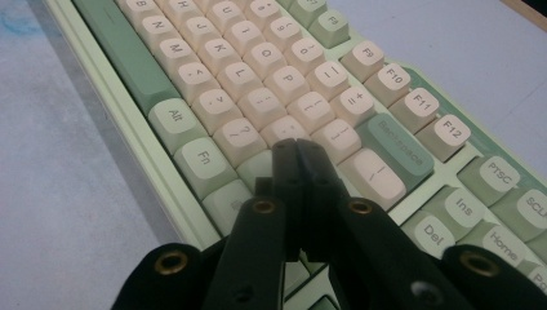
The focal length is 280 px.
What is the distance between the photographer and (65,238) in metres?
0.113

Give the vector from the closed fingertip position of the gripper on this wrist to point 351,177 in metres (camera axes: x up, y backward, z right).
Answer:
(-0.003, -0.006, 0.024)

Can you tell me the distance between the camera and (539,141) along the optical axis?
19.9cm

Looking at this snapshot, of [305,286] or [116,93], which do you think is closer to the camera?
[305,286]

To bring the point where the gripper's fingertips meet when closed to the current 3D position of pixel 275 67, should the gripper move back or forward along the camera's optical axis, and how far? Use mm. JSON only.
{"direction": "forward", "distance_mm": 28}

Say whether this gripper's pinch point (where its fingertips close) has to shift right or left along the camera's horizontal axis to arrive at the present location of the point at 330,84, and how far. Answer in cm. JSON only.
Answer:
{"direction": "right", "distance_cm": 1.9}

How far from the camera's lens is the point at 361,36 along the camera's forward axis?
0.166 meters

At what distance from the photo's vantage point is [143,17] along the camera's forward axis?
0.143 m

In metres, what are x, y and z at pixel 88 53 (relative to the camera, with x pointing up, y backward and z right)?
(0.050, -0.136, -0.090)

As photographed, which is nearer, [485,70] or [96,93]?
[96,93]

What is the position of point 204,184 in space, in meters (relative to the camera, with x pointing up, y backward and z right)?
(-0.011, -0.106, -0.026)

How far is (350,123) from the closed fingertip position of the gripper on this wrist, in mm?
40

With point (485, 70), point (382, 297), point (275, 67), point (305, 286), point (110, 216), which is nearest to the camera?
point (382, 297)

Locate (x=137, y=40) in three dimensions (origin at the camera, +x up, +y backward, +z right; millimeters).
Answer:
(56, -136, -66)

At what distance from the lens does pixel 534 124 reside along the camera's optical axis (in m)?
0.207

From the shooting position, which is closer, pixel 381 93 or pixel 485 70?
pixel 381 93

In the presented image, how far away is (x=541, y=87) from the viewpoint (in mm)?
233

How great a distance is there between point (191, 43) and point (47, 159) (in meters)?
0.087

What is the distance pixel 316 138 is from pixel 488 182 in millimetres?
77

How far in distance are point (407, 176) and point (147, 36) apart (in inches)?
5.49

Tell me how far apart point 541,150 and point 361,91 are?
0.518 feet

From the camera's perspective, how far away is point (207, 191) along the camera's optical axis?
0.107 m

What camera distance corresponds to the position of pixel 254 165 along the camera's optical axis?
111 millimetres

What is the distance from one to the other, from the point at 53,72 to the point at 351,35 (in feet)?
0.550

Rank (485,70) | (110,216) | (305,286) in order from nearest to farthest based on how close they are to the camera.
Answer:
1. (305,286)
2. (110,216)
3. (485,70)

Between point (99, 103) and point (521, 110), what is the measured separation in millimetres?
289

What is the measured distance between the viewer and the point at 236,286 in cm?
5.0
